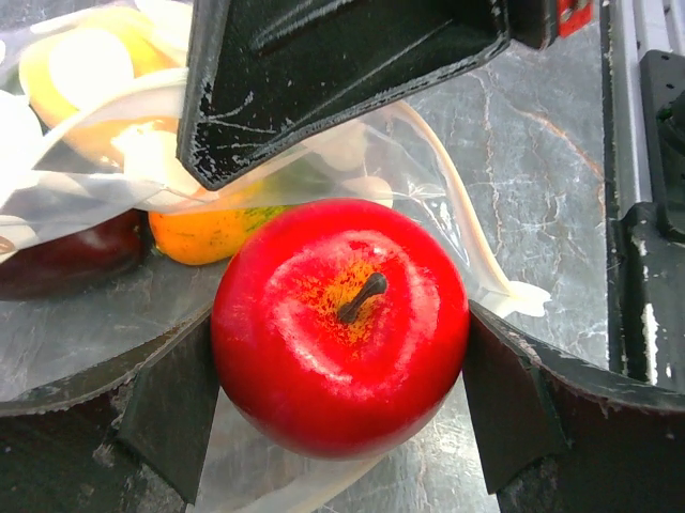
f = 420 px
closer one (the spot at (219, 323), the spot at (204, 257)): The spot at (219, 323)
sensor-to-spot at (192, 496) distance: 11 cm
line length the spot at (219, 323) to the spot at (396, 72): 8 cm
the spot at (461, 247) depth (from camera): 24 cm
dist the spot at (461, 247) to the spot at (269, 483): 15 cm
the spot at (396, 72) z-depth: 10 cm
